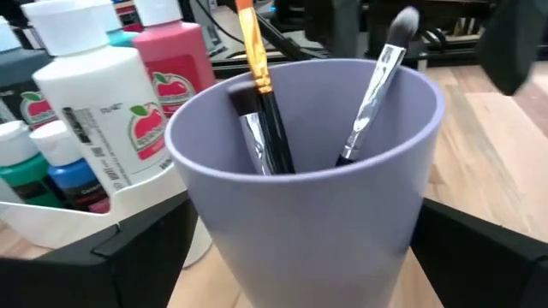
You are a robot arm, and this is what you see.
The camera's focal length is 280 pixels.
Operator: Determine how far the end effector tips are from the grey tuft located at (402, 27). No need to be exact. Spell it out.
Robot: Seventy millimetres
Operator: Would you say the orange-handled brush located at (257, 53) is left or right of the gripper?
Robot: Left
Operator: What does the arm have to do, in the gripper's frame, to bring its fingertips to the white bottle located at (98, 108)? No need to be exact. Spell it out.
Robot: Left ninety-seven millimetres; up thirty millimetres; forward thirty-nine millimetres
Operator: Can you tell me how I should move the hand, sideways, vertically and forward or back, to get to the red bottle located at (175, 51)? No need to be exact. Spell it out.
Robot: Left seventy-six millimetres; up fifty-six millimetres; forward one hundred one millimetres
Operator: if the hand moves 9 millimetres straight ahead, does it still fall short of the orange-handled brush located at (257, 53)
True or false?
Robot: True
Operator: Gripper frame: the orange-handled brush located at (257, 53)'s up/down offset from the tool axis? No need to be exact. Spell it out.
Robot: Up fifty-five millimetres
